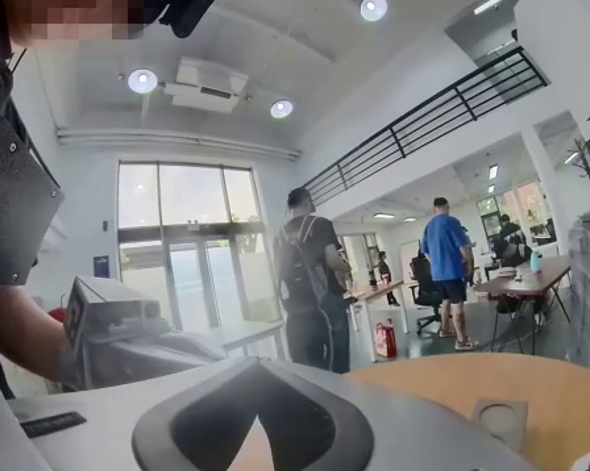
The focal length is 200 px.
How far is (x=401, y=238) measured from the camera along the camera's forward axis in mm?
10187

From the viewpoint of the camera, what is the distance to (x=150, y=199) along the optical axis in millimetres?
4706

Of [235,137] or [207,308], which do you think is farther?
[235,137]

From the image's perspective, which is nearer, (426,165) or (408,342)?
(408,342)

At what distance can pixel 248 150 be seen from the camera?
260.14 inches

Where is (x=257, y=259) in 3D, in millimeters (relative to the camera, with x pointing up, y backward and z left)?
(-818, -6557, 1256)

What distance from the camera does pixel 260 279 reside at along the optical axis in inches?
252.57

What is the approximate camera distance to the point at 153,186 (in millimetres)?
4844

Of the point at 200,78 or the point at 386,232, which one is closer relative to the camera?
the point at 200,78

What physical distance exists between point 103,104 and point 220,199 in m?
4.824

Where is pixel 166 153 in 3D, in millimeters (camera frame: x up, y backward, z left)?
(2609, -5076, 3791)

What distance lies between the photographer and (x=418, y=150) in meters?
4.549

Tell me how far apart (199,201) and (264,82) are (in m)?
4.416

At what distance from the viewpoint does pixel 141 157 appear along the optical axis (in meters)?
4.633

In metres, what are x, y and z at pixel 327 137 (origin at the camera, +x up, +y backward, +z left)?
(3.432, -6.733, -1.187)

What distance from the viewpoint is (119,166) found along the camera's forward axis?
422.4cm

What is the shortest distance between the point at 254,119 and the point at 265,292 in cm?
641.4

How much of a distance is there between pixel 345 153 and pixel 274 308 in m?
5.642

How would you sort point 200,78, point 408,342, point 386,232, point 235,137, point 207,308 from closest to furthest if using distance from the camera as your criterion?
1. point 408,342
2. point 200,78
3. point 207,308
4. point 235,137
5. point 386,232

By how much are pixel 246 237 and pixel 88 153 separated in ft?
18.096

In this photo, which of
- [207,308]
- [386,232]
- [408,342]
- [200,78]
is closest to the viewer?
[408,342]

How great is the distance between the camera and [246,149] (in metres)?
6.515

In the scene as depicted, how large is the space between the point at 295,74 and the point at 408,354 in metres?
7.830
